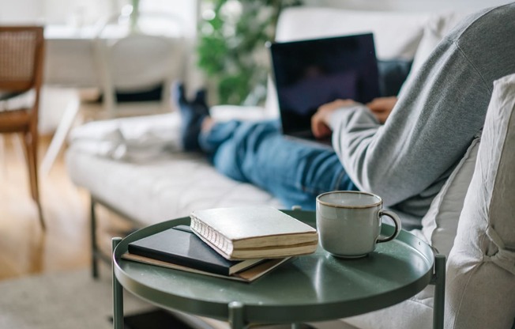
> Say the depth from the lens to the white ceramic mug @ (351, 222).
151 centimetres
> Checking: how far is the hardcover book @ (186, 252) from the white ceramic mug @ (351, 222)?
24 centimetres
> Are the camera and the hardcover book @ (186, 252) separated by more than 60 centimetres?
Yes
